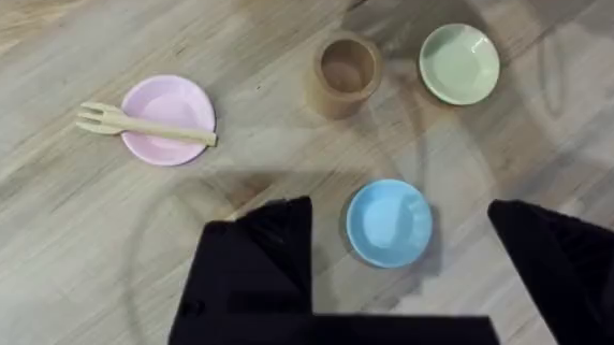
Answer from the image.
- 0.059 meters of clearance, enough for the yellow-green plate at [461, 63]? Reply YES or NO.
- NO
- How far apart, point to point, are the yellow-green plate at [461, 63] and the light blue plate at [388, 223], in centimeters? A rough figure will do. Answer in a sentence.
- A string stretched from the yellow-green plate at [461, 63] to the light blue plate at [388, 223] would measure 17 centimeters.
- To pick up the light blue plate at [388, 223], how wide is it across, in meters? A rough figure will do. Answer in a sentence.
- The estimated width of the light blue plate at [388, 223] is 0.08 meters.
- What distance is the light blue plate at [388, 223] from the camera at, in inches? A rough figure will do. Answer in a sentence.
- From the lens, the light blue plate at [388, 223] is about 14 inches away.
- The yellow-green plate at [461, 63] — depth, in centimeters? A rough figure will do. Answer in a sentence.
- The camera sees the yellow-green plate at [461, 63] at a depth of 38 centimeters.
